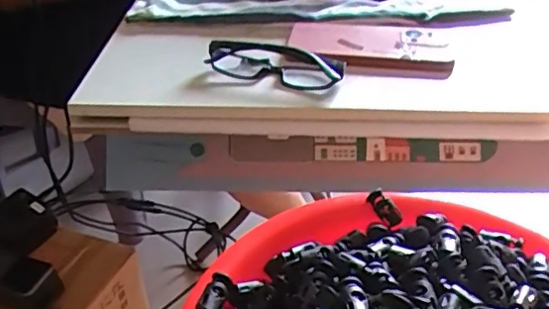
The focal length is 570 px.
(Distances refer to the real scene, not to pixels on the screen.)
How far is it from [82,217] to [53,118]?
0.555ft

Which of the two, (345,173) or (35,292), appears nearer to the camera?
(345,173)

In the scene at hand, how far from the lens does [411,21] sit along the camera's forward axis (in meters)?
0.639

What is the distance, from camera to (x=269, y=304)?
12.73 inches

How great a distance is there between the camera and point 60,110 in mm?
895

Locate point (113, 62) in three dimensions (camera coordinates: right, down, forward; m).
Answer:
(-0.192, -0.109, 0.678)

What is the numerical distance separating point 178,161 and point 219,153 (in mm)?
59

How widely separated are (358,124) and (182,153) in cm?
20.8

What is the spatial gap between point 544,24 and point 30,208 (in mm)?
728

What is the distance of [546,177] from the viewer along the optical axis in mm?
620

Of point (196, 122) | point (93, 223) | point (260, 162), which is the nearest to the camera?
point (196, 122)

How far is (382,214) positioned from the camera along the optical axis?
0.385 meters

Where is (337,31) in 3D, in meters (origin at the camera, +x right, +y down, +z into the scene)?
(0.069, -0.136, 0.627)

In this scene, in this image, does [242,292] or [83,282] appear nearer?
[242,292]

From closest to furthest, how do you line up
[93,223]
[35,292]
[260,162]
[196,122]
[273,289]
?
[273,289] < [196,122] < [260,162] < [35,292] < [93,223]

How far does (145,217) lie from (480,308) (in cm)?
78.5

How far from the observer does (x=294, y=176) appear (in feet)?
2.076

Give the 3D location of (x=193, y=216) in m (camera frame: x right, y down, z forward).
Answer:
(-0.141, 0.108, 0.995)

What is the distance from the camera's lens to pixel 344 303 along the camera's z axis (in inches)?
10.80

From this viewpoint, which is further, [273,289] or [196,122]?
[196,122]

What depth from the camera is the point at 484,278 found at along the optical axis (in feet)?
0.932

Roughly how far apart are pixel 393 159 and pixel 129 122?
0.292 metres

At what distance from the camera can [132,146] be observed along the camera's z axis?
60.5 cm
